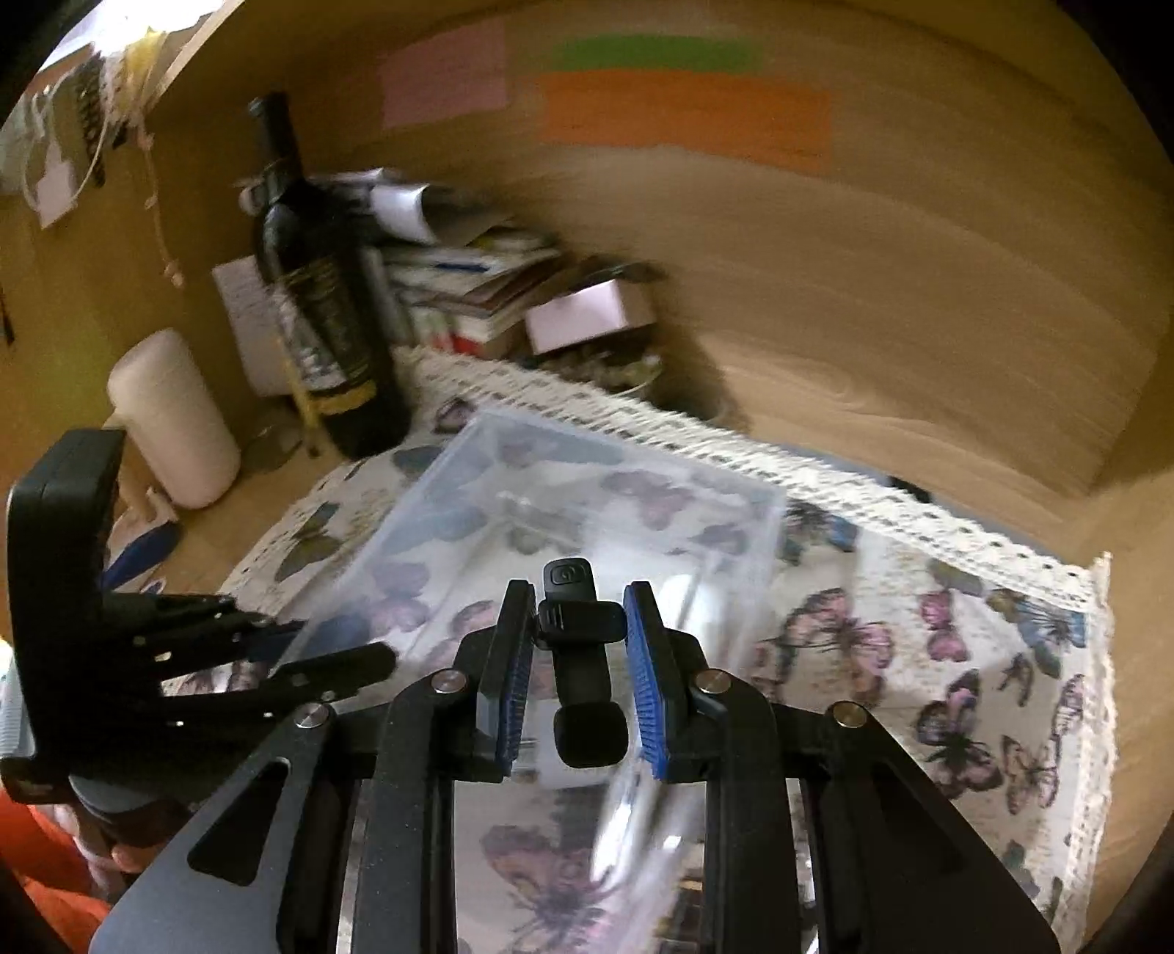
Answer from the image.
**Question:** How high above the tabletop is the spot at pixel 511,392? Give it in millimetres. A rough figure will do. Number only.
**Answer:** 30

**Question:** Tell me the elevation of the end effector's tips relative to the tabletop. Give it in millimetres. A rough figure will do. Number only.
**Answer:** 95

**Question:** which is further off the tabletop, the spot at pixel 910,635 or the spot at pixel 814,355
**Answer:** spot at pixel 814,355

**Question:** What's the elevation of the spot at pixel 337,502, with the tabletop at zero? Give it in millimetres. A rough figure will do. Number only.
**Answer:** 0

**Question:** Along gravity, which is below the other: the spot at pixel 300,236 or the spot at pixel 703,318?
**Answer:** spot at pixel 703,318

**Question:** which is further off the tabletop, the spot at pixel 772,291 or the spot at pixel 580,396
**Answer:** spot at pixel 772,291

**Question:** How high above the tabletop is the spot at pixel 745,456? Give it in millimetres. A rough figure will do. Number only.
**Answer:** 16

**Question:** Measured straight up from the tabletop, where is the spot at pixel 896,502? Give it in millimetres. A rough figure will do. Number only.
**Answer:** 16

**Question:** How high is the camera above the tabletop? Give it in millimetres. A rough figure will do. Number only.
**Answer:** 217

